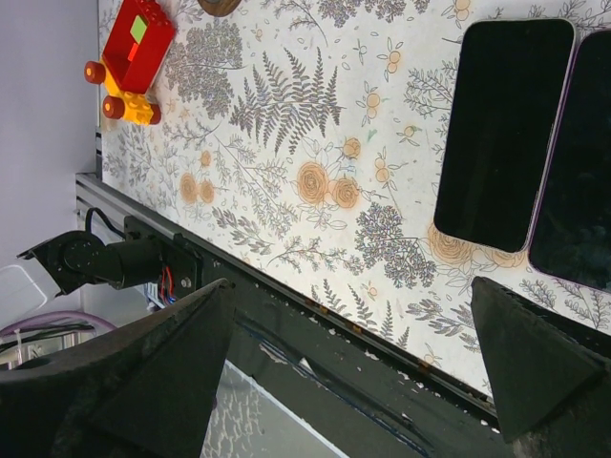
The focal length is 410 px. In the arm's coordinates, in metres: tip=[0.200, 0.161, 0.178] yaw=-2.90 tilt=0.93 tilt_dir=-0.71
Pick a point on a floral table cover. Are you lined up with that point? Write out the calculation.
Floral table cover: pixel (284, 162)
Going straight down, the gripper lands at: (507, 229)
Offset right in the picture ≈ -0.221 m
Offset up in the picture ≈ 0.046 m
Picture right, in the arm's axes = (cos(yaw), sin(yaw)) = (cos(-2.90), sin(-2.90)) = (-0.971, -0.239)
Picture up, in the arm's axes = (-sin(yaw), cos(yaw)) = (0.239, -0.971)
Move = offset right × picture right + offset up × picture up = -0.221 × (-0.971, -0.239) + 0.046 × (0.239, -0.971) = (0.226, 0.008) m
New position = tip + move = (0.200, 0.161) + (0.226, 0.008) = (0.426, 0.169) m
Distance to move = √(0.226² + 0.008²) = 0.226 m
Lined up (within 0.02 m)? 0.226 ≥ 0.02, so no
